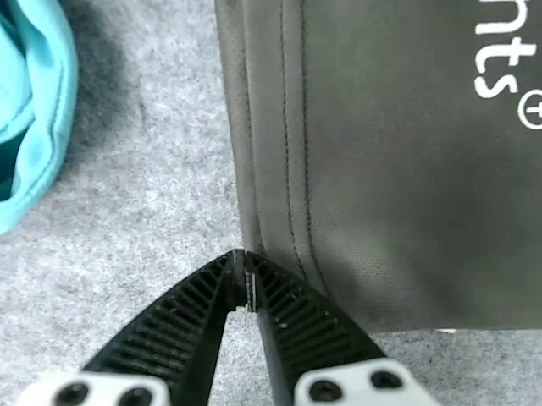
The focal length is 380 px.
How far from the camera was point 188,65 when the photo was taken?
0.121 metres

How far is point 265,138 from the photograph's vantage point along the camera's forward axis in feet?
0.397

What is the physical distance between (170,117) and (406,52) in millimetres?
75

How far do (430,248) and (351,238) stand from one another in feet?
0.089

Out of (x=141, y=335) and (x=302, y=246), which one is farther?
(x=302, y=246)

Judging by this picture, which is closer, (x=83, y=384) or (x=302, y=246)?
(x=83, y=384)

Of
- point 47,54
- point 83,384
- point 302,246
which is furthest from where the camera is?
point 302,246

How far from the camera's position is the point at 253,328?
0.524 ft

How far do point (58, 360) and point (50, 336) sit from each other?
0.044 ft

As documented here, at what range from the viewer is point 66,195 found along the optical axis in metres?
0.138

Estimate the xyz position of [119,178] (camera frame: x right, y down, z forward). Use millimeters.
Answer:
(-50, -7, 135)

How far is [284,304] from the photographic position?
3.93 inches

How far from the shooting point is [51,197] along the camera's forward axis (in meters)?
0.138

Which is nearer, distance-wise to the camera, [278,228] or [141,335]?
[141,335]

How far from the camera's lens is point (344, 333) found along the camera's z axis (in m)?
0.089

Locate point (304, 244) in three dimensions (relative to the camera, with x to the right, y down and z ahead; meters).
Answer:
(0.015, 0.016, 0.133)

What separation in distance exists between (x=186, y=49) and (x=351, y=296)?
0.101m

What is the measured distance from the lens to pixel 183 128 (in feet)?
0.422

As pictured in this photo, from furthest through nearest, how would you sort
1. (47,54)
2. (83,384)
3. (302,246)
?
(302,246)
(47,54)
(83,384)

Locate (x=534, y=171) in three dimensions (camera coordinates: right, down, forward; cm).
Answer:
(8.6, -0.9, 12.1)

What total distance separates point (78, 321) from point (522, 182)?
172 millimetres

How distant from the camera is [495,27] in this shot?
10.8 cm

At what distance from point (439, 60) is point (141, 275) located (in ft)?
0.414
